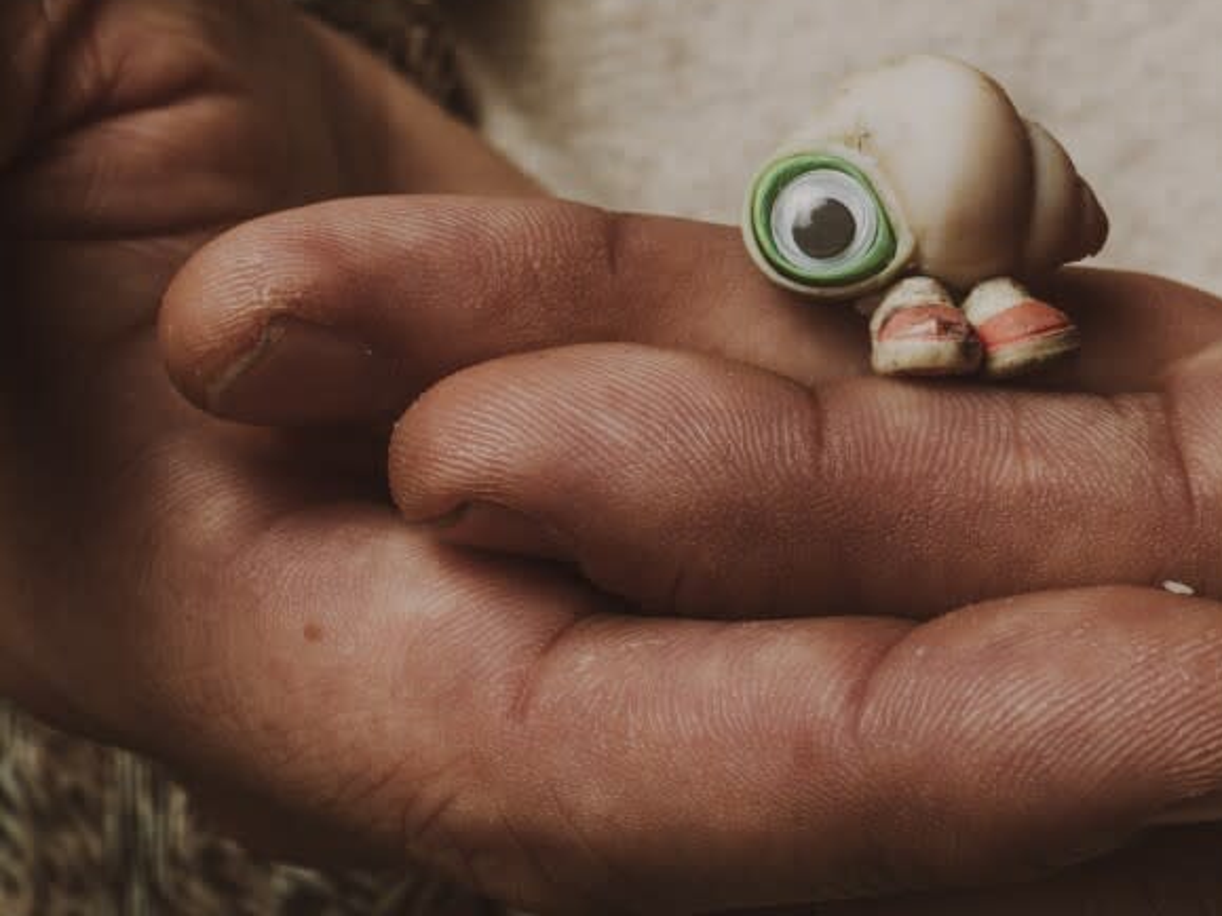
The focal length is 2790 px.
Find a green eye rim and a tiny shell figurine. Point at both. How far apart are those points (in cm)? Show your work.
Green eye rim: pixel (767, 237), depth ≈ 21.9 cm
Tiny shell figurine: pixel (929, 220), depth ≈ 21.4 cm
Difference across the image ≈ 1.3 cm
Depth difference = 21.9 − 21.4 = 0.5 cm
Distance = √(difference across the image² + depth difference²) = √(1.3² + 0.5²) = 1.4 cm
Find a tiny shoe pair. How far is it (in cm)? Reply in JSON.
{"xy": [967, 330], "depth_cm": 21.1}
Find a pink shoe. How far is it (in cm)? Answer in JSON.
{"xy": [1018, 328], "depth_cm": 21.2}
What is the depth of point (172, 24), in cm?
23.5
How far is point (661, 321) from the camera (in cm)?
22.2
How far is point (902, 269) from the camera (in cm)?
21.7
